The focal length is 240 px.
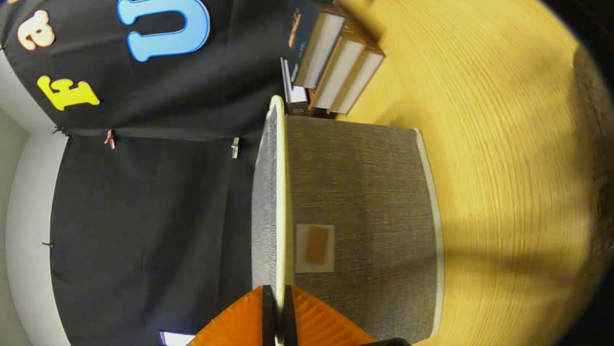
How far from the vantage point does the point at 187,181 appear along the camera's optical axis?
1045mm

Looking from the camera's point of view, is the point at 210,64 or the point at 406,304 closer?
the point at 406,304

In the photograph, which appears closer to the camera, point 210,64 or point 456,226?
point 456,226

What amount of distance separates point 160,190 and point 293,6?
103.9 centimetres

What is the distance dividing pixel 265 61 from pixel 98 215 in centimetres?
115.8

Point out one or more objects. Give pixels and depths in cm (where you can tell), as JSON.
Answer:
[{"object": "black booth cloth", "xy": [144, 207], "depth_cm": 95.7}, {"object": "storage box", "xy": [362, 237], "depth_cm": 18.2}, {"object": "wooden table", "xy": [499, 133]}]

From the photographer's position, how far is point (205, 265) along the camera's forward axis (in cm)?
92.8

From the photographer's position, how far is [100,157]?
38.57 inches

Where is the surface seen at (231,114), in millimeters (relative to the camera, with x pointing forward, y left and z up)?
(1032, 335, 308)

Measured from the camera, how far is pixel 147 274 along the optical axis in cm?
84.8

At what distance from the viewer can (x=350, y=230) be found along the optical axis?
0.181m

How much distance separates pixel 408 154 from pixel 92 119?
140.7 cm

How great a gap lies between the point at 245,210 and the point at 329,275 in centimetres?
94.5

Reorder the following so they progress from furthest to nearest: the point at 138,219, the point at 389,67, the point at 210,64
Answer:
the point at 138,219 → the point at 210,64 → the point at 389,67

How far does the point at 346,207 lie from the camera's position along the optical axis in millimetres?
187

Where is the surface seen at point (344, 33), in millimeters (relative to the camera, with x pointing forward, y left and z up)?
(280, -58, 219)

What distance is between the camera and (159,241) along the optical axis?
91.9cm

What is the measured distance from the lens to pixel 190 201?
40.04 inches
